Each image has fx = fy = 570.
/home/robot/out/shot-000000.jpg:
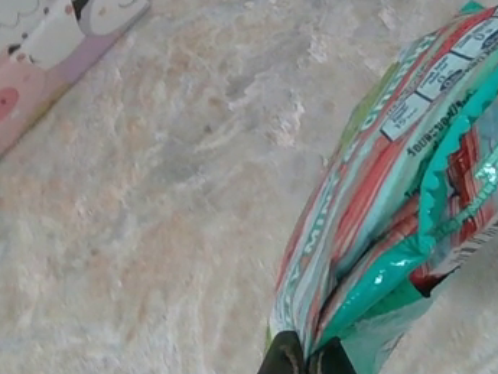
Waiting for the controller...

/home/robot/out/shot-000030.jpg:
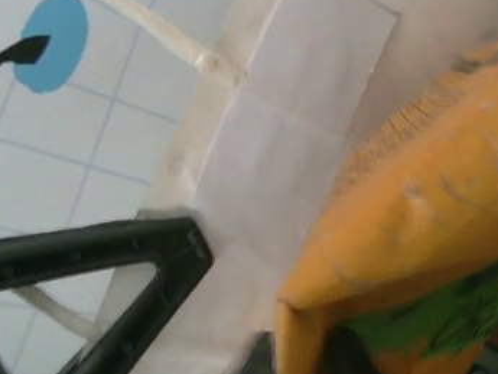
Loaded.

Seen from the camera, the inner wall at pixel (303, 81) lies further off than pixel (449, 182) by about 3.0 inches.
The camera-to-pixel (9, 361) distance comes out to 20.6 inches.
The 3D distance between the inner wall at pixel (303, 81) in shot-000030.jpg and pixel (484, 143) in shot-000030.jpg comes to 3.3 inches.
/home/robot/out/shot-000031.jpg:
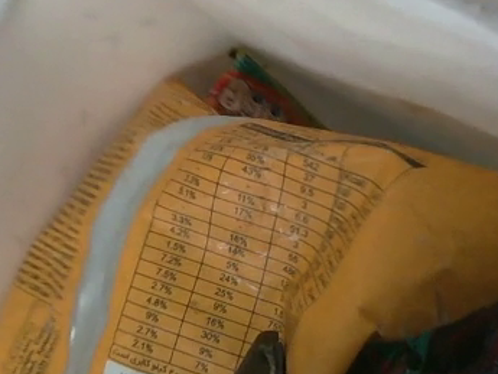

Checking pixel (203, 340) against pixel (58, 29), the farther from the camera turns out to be pixel (58, 29).
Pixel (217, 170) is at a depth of 4.6 inches.
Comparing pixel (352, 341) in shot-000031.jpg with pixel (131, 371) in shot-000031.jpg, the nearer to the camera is pixel (352, 341) in shot-000031.jpg.
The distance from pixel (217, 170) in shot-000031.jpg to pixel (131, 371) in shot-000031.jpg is 1.7 inches.
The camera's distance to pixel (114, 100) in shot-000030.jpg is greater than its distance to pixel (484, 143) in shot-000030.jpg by 16.7 inches.
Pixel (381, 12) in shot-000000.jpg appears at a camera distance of 11.7 inches.
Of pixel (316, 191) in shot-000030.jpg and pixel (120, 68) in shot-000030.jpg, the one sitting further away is pixel (120, 68) in shot-000030.jpg.
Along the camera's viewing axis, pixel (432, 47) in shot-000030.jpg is 6.7 inches out.
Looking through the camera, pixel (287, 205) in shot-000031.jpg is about 4.3 inches away.
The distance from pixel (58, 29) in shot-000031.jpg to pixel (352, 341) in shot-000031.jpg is 5.0 inches.
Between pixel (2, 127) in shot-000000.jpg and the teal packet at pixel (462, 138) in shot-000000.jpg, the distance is 13.6 inches.
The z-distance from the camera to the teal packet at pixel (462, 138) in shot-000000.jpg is 2.9 inches.
